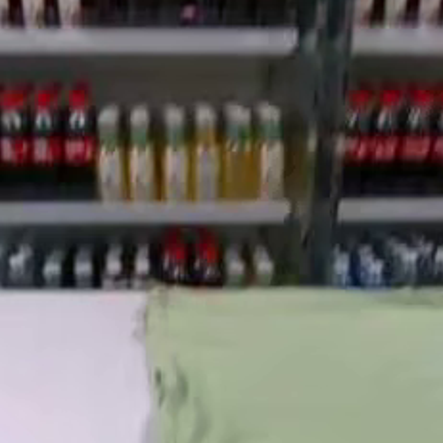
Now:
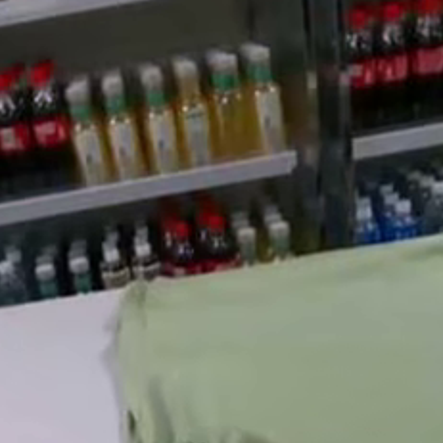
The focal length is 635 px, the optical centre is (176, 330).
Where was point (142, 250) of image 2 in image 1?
[142, 266]
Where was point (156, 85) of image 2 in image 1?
[177, 125]
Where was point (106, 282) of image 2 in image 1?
[104, 289]
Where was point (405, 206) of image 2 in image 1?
[378, 267]
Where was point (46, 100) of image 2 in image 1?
[80, 122]
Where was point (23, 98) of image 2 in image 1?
[60, 117]
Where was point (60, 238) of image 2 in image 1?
[69, 244]
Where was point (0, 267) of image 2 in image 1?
[12, 260]
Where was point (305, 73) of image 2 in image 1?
[307, 138]
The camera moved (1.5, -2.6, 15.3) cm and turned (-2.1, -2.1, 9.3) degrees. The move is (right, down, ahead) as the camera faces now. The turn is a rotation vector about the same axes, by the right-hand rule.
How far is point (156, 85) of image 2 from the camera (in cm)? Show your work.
Match in image 1: (177, 125)
Lens distortion: small
With the camera's turn undone = (177, 125) rotated by (2.1, 2.1, -9.3) degrees = (165, 100)
Disparity in y = 100 − 85 = 15 px
Pixels from centre = 100 − 330 = -230 px
Depth = (focal length × move down − pixels from centre × move ahead) / disparity = (635 × (-2.6) − (-230) × 15.3) / 15 = (-1651 − (-3519)) / 15 = 1868 / 15 = 124.5 cm
